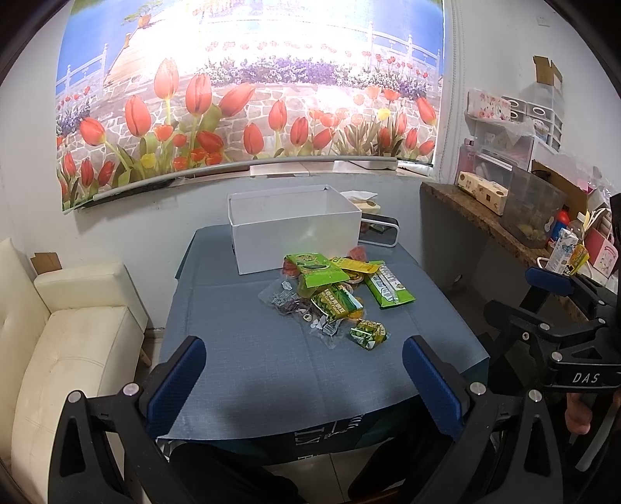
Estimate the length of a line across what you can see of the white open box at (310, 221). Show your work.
Physical span ~ 28.1 cm
Edges: (231, 235), (361, 213)
Apparent span = sqrt((361 - 231)**2 + (235 - 213)**2) = 132 px
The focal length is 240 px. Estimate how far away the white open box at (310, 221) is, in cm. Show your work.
Distance from the camera = focal length * physical span / apparent span = 240 * 28.1 / 132 = 51.1 cm
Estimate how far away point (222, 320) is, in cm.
40.4
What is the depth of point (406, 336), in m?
0.386
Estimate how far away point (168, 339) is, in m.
0.358
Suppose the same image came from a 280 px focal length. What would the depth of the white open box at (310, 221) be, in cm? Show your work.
Distance from the camera = focal length * physical span / apparent span = 280 * 28.1 / 132 = 59.6 cm
